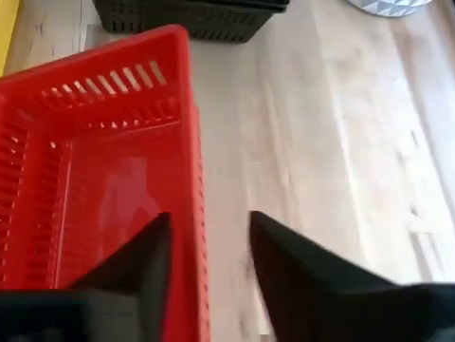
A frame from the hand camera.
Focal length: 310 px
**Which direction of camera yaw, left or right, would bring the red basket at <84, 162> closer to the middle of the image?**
Left

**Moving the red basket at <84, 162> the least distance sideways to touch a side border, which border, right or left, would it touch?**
Left

